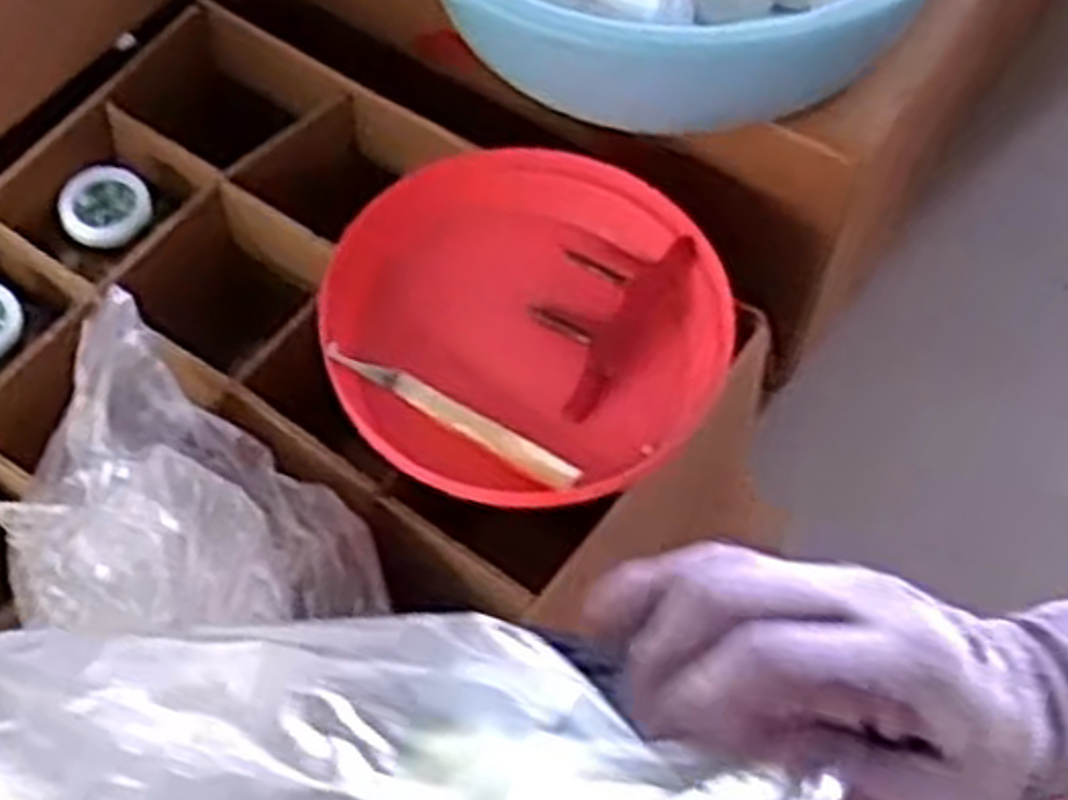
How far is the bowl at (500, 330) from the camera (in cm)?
80.4
